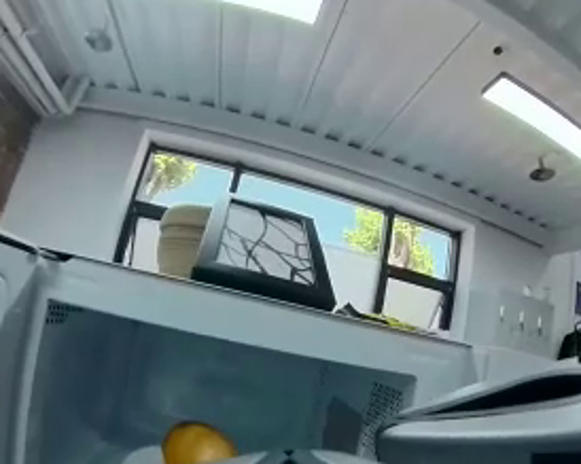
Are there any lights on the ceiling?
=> Yes, there are.
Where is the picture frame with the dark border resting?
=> It is on top of the microwave.
When you look at this picture and think about how far things are from the camera, which would you say is nearer, point (507, 310) or the food at (198, 443)? Answer in JSON.
=> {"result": "food at (198, 443)"}
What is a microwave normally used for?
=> It is used for heating or cooking food.
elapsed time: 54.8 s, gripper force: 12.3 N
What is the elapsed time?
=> 54.8 s
